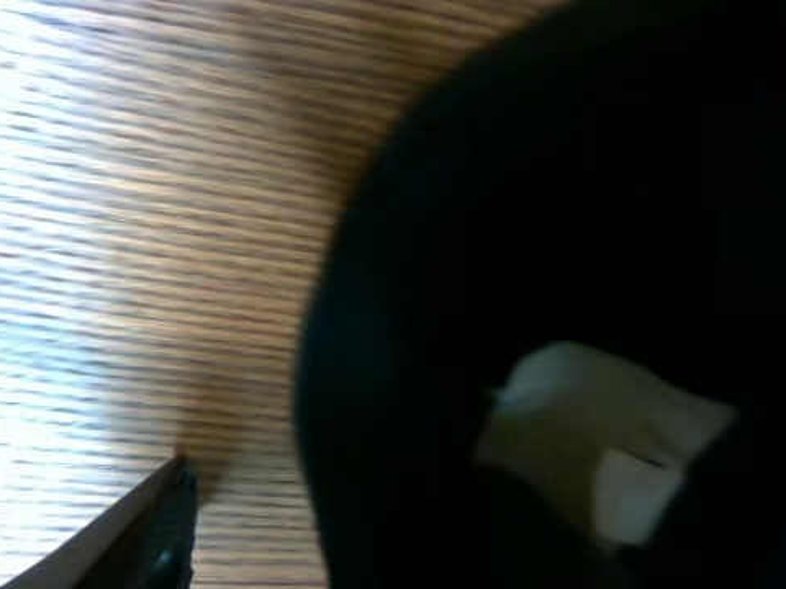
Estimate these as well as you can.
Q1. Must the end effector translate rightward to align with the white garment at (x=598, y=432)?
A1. yes

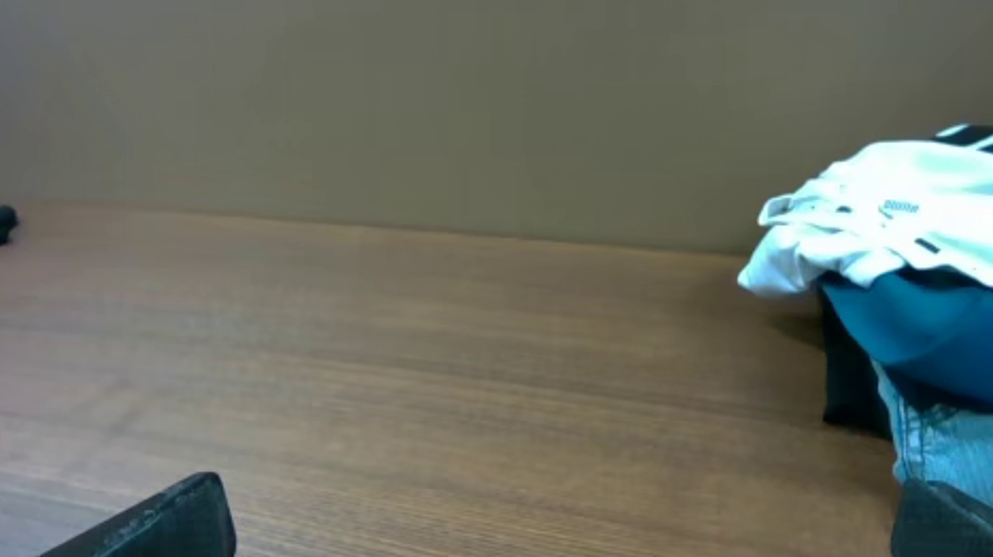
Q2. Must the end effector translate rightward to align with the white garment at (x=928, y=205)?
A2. yes

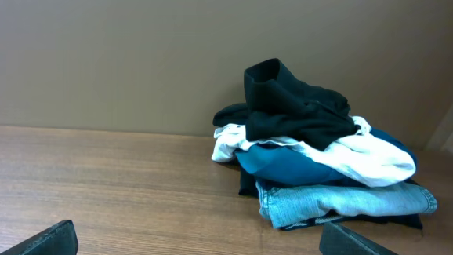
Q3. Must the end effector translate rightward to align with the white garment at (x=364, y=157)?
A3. yes

